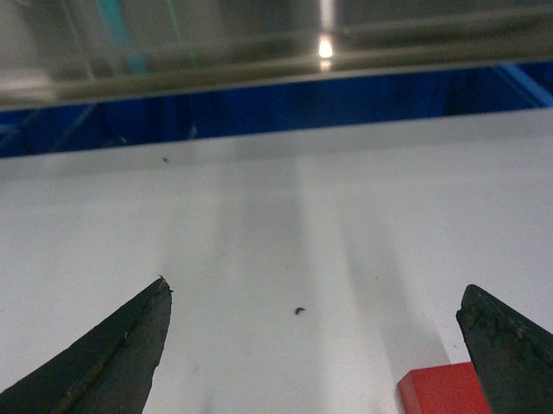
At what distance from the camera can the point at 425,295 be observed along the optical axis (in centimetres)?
23.2

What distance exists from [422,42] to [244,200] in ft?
0.60

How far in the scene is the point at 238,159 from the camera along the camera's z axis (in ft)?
1.09

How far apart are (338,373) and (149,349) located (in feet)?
0.49

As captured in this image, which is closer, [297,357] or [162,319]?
[162,319]

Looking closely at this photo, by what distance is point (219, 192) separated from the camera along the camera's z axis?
1.013 feet

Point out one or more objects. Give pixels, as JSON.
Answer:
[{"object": "magnetic block", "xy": [444, 391]}]

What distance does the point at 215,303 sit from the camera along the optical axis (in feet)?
0.80

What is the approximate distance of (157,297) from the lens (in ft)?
0.29

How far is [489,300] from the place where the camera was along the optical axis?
0.09 meters

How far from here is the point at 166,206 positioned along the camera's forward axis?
0.30 meters

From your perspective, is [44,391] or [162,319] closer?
[44,391]

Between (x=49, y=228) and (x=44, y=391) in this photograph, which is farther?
(x=49, y=228)

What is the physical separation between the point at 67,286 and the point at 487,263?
31.1 cm

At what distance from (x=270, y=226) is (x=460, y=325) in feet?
0.64

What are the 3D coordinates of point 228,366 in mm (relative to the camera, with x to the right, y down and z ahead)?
(-35, 95, 216)

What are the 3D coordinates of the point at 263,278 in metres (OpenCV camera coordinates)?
(-0.015, 0.046, 0.252)

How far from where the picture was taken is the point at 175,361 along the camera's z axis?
22.0 cm
